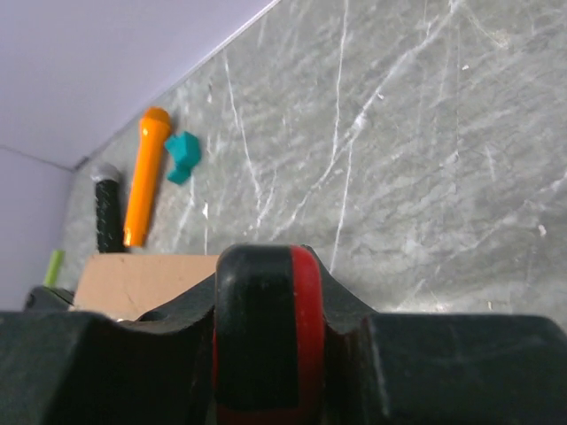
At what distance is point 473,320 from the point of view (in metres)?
0.03

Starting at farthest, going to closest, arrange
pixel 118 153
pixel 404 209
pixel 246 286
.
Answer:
pixel 118 153 > pixel 404 209 > pixel 246 286

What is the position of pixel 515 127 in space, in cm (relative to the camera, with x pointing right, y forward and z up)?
(16.7, 25.6, 6.2)

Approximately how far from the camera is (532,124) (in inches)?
9.81

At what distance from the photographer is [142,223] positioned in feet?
1.74

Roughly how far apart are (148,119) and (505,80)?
0.49m

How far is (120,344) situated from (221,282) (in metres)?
0.03

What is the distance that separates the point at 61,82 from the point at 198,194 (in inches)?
15.97

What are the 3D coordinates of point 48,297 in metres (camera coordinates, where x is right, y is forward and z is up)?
(-0.395, 0.562, -0.143)

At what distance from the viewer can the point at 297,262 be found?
77 millimetres

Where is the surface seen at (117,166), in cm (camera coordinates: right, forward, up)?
(-34.9, 70.1, 9.0)

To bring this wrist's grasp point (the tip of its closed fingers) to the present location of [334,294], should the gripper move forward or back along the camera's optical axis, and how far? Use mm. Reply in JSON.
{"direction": "back", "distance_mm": 54}

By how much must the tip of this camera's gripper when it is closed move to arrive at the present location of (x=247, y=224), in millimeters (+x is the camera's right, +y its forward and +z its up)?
(-44, 256, 2)

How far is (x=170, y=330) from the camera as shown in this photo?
6.0cm

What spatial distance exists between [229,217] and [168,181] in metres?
0.18

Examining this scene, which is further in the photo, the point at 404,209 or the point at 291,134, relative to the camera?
the point at 291,134

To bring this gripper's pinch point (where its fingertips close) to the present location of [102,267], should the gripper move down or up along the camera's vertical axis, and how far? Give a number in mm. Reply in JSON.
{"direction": "down", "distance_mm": 43}

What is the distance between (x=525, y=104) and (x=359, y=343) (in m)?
0.29

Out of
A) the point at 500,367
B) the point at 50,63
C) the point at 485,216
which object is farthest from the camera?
the point at 50,63

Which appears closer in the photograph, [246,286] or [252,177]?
[246,286]

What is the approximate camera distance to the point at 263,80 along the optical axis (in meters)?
0.47

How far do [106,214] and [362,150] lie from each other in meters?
0.46

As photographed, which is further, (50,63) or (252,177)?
(50,63)

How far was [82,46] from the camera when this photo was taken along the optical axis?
58.5 centimetres

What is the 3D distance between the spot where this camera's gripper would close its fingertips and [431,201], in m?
0.18

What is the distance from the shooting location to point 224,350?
0.233 feet

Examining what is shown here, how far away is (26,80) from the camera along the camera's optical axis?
0.64 metres
